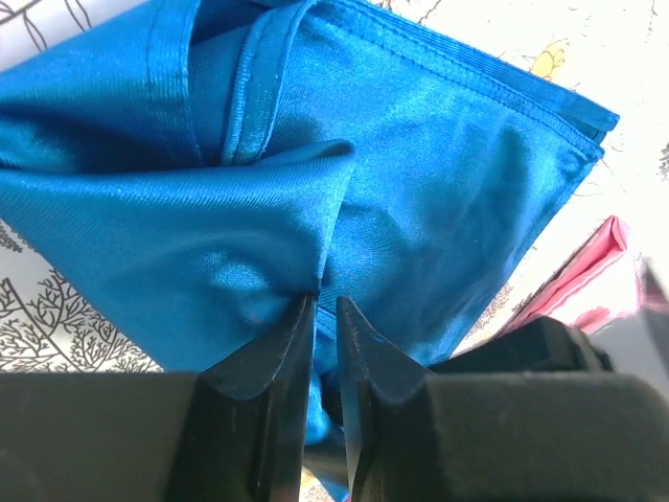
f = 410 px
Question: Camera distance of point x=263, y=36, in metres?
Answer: Looks like 0.086 m.

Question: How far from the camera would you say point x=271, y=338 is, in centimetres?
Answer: The depth is 10.0 cm.

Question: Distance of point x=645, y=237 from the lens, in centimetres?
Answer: Somewhere near 39.1 cm.

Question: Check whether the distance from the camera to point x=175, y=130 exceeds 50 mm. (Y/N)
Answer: Y

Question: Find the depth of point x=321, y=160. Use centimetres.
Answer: About 10.9 cm from the camera.

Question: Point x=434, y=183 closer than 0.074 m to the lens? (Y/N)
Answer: N

